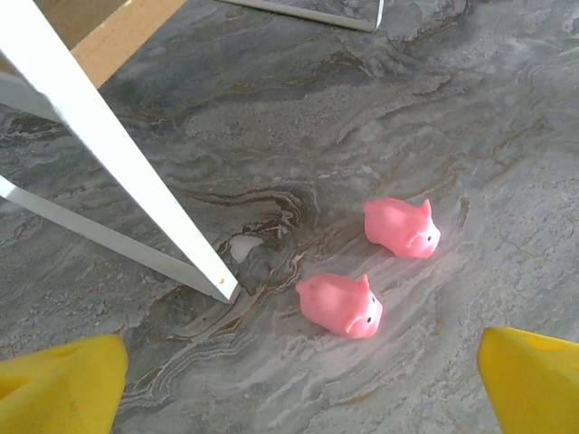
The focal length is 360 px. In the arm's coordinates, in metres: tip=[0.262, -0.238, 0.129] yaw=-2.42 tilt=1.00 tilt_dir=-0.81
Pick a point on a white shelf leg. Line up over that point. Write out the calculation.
White shelf leg: at (31, 44)
Spot straight below the gripper: (312, 394)
Gap right in the picture ≈ -0.054 m
Gap up in the picture ≈ 0.051 m
Picture right, in the arm's axes = (cos(yaw), sin(yaw)) = (cos(-2.42), sin(-2.42)) = (-0.751, -0.661)
Picture up, in the arm's axes = (-sin(yaw), cos(yaw)) = (0.661, -0.751)
Move = gap right × picture right + gap up × picture up = -0.054 × (-0.751, -0.661) + 0.051 × (0.661, -0.751) = (0.074, -0.003) m
New position = tip + move = (0.262, -0.238) + (0.074, -0.003) = (0.336, -0.241) m
Distance to move = √(0.074² + (-0.003)²) = 0.074 m
Lined up before the move (within 0.02 m)? 0.074 ≥ 0.02, so no
